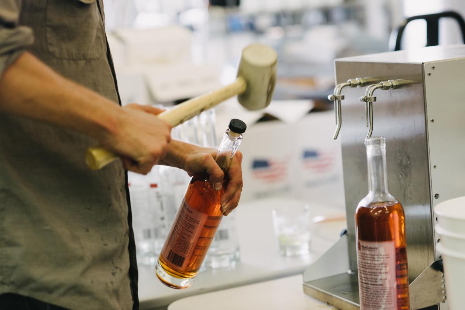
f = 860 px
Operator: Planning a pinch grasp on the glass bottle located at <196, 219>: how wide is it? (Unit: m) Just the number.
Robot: 0.07
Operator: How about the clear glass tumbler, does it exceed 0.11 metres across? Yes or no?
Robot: no
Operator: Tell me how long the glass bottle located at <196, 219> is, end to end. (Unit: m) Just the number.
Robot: 0.29
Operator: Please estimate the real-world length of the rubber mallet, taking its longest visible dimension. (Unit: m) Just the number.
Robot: 0.34
